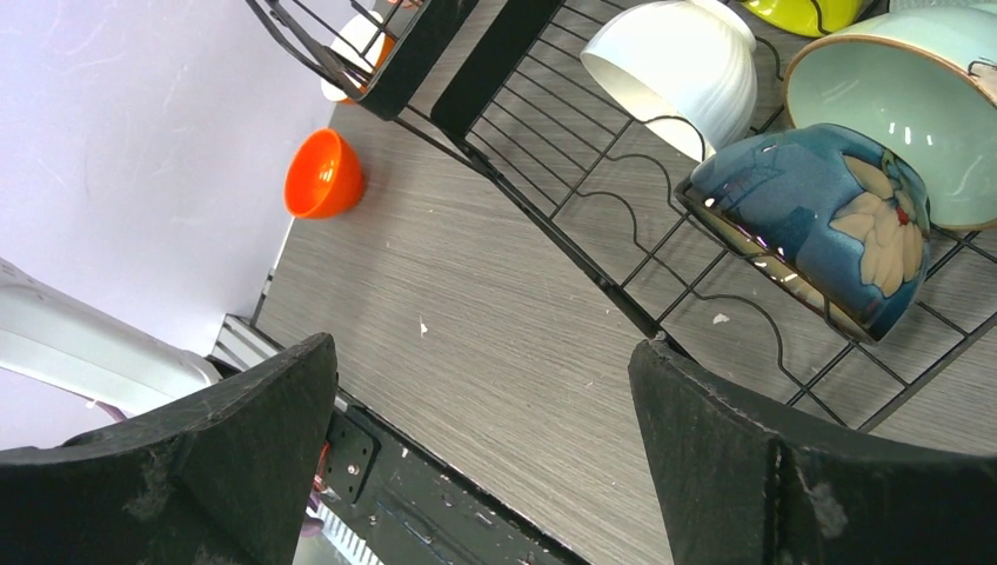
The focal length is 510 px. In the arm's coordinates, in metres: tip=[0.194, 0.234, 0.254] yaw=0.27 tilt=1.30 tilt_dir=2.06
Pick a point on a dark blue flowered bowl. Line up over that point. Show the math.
Dark blue flowered bowl: at (808, 197)
Where the gripper would land: (715, 417)
Error right in the image ≈ 0.083 m
Error up in the image ≈ 0.075 m
Image right, in the arm's axes = (cos(yaw), sin(yaw)) = (cos(0.27), sin(0.27)) = (0.964, 0.267)
Image up, in the arm's axes = (-sin(yaw), cos(yaw)) = (-0.267, 0.964)
Move = error right × image right + error up × image up = 0.083 × (0.964, 0.267) + 0.075 × (-0.267, 0.964) = (0.060, 0.094) m
New position = tip + move = (0.194, 0.234) + (0.060, 0.094) = (0.254, 0.328) m
Distance to move = √(0.060² + 0.094²) = 0.112 m
Lined up to begin with (within 0.02 m)? 0.112 ≥ 0.02, so no
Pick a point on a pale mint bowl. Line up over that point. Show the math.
Pale mint bowl: at (895, 79)
Where the gripper would land: (715, 417)
Error right in the image ≈ 0.127 m
Error up in the image ≈ 0.144 m
Image right, in the arm's axes = (cos(yaw), sin(yaw)) = (cos(0.27), sin(0.27)) = (0.964, 0.267)
Image up, in the arm's axes = (-sin(yaw), cos(yaw)) = (-0.267, 0.964)
Move = error right × image right + error up × image up = 0.127 × (0.964, 0.267) + 0.144 × (-0.267, 0.964) = (0.084, 0.173) m
New position = tip + move = (0.194, 0.234) + (0.084, 0.173) = (0.278, 0.407) m
Distance to move = √(0.084² + 0.173²) = 0.192 m
Lined up to begin with (within 0.02 m)? 0.192 ≥ 0.02, so no
